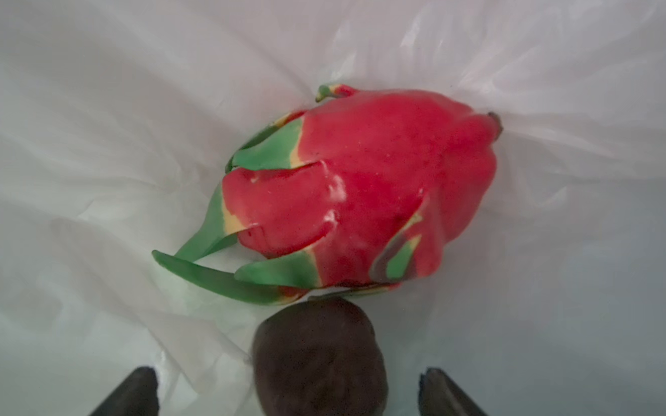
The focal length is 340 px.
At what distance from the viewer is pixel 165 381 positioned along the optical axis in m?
0.217

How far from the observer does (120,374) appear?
227 millimetres

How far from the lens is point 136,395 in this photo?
7.9 centimetres

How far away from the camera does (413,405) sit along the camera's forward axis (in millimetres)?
206

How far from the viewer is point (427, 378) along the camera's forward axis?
0.096 metres

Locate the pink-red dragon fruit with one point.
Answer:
(364, 194)

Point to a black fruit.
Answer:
(320, 383)
